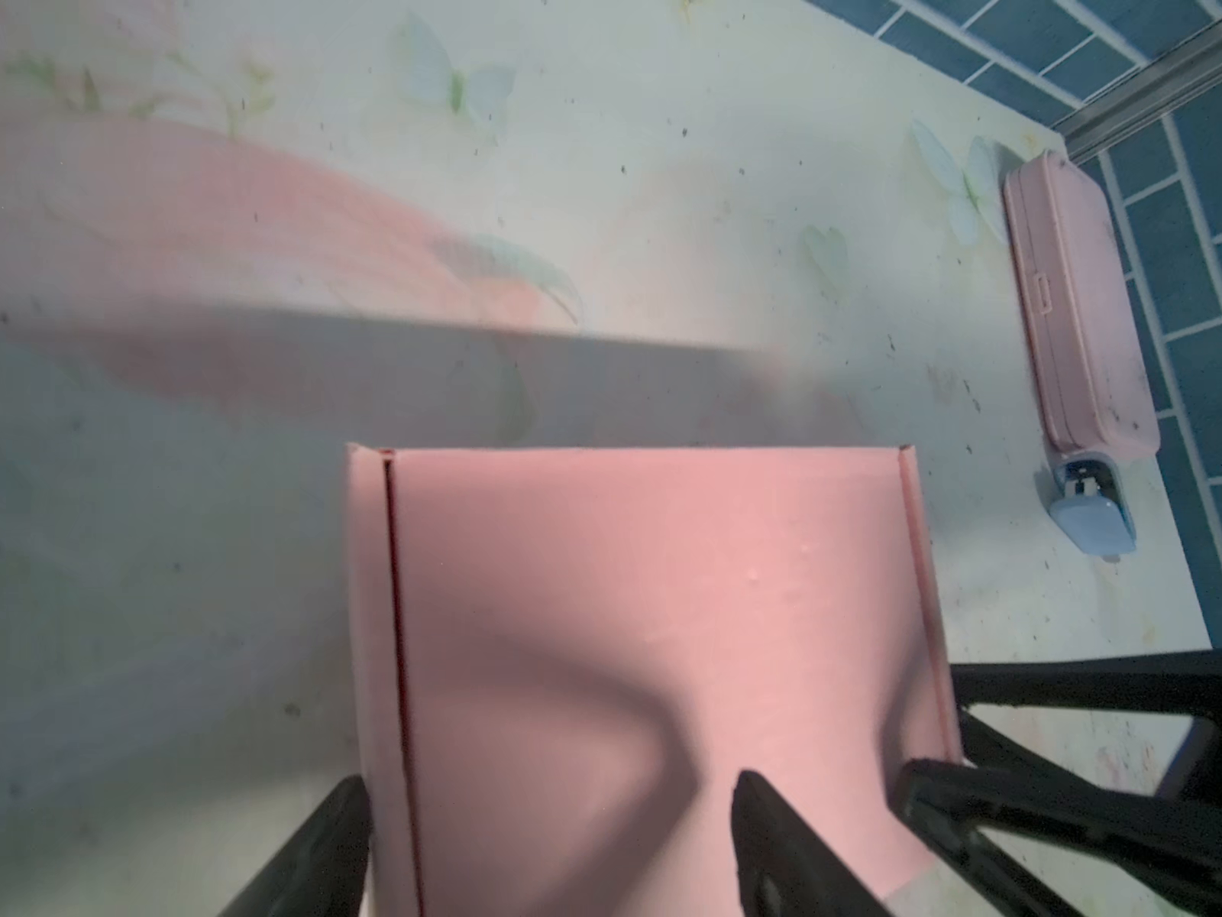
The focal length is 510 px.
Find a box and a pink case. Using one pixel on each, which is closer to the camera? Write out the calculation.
Box: at (632, 622), depth ≈ 10.1 cm
Pink case: at (1069, 272), depth ≈ 33.9 cm
Comparison: 10.1 < 33.9
Answer: box
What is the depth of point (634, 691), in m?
0.100
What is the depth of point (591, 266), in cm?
19.5
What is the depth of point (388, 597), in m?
0.083
